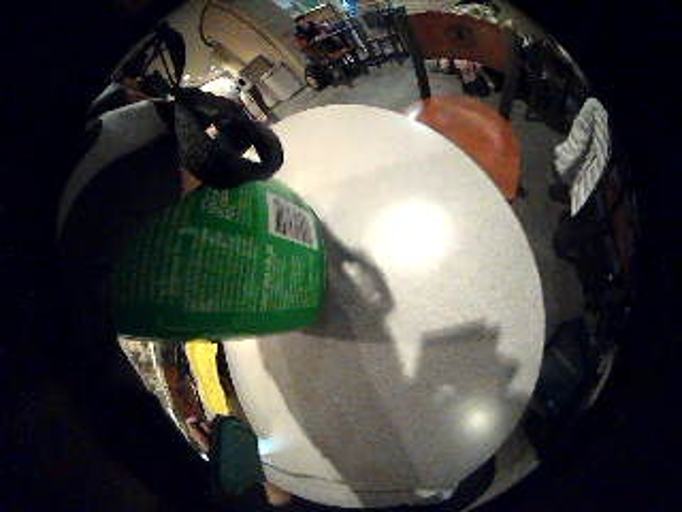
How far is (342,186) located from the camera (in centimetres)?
12.3

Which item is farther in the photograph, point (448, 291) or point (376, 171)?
point (376, 171)

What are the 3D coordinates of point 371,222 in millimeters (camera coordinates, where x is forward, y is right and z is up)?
(104, 17, 16)

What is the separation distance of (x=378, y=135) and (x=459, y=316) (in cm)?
14.6

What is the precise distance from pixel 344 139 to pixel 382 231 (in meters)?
0.105

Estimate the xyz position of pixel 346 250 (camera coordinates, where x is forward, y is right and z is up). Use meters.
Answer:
(0.108, 0.000, -0.003)

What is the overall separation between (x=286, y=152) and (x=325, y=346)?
0.217 metres

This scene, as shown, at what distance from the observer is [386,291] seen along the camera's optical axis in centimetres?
9.0

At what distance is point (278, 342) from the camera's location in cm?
11.7

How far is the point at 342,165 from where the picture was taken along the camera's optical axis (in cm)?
12.9

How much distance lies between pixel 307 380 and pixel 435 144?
20.0 centimetres

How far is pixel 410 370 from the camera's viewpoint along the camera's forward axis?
0.237 ft

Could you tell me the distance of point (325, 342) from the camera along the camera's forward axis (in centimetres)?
10.0

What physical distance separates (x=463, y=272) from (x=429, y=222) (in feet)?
0.111

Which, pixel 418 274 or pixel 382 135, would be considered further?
pixel 382 135

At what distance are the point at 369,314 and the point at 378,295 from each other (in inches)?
0.50

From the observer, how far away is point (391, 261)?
93 mm

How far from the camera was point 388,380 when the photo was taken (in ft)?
0.248

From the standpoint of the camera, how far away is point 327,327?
10.1cm

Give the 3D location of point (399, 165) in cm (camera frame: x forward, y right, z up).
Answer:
(10.4, 3.8, 5.8)
